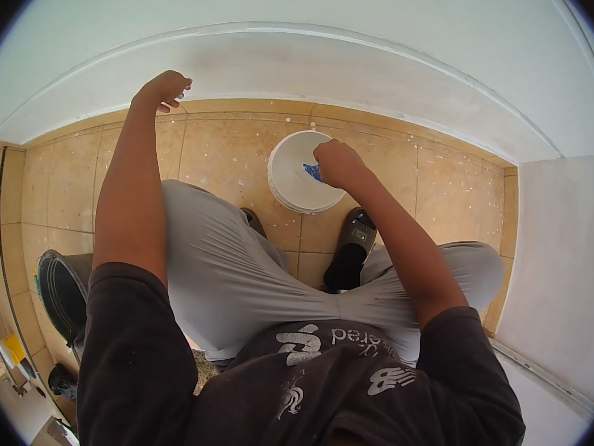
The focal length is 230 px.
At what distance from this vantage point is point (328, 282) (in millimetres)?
670

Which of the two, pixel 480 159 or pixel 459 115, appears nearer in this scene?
pixel 459 115

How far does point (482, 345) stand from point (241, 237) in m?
0.363

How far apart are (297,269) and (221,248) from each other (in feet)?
1.406

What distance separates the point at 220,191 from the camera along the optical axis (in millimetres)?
653

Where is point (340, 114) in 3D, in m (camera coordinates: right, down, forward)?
(0.130, -0.324, 0.623)

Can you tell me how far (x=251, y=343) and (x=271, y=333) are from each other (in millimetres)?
40

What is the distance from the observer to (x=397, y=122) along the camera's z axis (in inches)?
26.04

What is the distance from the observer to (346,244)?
655 mm

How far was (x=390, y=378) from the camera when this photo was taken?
201 mm

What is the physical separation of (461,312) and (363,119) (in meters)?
0.604

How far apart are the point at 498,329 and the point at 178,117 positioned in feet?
5.354

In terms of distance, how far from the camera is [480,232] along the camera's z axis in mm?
765

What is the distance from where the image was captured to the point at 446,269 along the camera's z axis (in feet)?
0.916

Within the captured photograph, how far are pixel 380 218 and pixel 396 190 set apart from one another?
45.1 centimetres

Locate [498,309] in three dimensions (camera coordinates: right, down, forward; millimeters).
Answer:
(982, 416, 722)

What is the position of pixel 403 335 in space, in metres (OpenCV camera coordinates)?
(0.202, 0.213, 0.361)

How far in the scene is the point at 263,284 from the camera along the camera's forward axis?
31.7 centimetres

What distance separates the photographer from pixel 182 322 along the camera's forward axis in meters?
0.281

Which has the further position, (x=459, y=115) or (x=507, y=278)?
(x=507, y=278)
